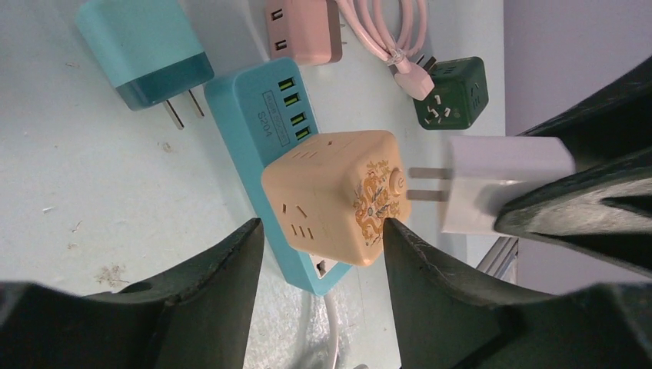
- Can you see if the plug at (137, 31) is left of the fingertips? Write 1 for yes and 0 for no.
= 1
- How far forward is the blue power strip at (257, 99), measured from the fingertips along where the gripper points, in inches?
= 3
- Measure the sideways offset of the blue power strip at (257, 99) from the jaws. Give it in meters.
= left: 0.04
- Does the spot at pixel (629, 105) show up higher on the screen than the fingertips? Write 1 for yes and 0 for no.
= 1
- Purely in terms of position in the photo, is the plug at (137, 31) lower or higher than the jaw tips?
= higher
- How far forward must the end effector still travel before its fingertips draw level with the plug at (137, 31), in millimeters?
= 59
